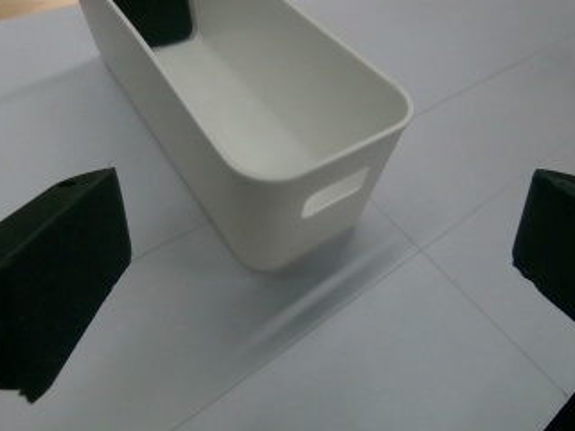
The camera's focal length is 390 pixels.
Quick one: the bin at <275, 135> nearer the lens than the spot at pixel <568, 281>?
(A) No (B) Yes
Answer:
A
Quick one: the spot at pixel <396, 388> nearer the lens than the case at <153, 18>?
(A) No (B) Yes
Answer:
B
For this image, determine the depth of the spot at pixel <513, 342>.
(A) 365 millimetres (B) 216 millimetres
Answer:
B
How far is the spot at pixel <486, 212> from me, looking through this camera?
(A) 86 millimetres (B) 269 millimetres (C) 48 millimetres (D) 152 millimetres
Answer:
B
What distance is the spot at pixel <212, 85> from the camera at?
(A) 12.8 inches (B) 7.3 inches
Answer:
A
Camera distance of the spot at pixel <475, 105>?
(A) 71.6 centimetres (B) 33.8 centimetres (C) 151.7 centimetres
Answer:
B
